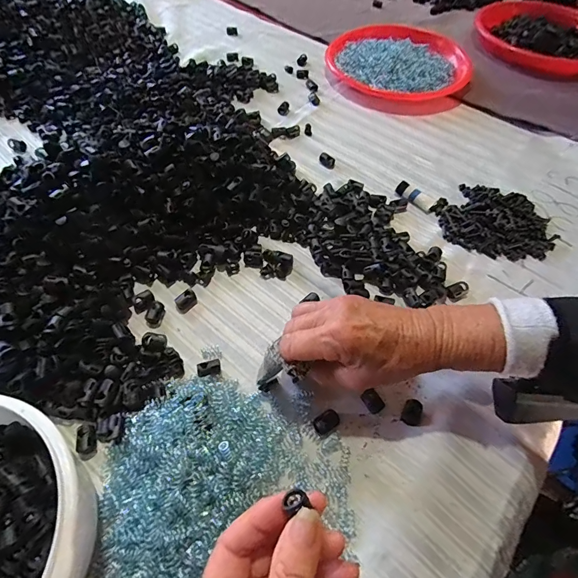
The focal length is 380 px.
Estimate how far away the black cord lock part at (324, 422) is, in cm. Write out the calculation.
Edges: (316, 432), (337, 413)
Actual size ≈ 2.3 cm
Size in the image = √((337 - 316)² + (432 - 413)²) = 28 px
Distance from the camera = focal length × actual size / size in the image = 380 × 2.3 / 28 = 31.2 cm
